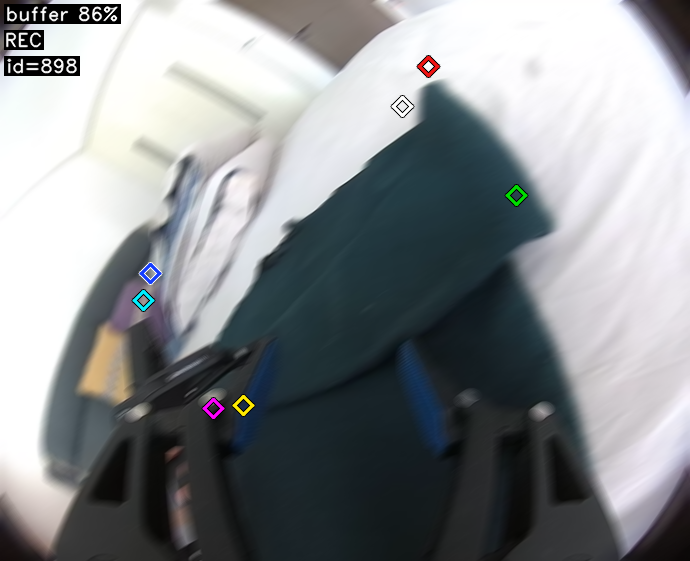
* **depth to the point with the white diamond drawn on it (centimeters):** 31.5
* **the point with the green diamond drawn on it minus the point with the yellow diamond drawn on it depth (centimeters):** 6.1
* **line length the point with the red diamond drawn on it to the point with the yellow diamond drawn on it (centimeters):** 47.3
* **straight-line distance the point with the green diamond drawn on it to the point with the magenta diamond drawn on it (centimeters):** 18.9
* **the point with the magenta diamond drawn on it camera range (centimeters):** 7.0
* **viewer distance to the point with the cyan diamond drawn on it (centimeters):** 122.8
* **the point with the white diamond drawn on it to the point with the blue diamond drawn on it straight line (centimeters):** 183.6
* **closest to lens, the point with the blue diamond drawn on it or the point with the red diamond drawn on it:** point with the red diamond drawn on it
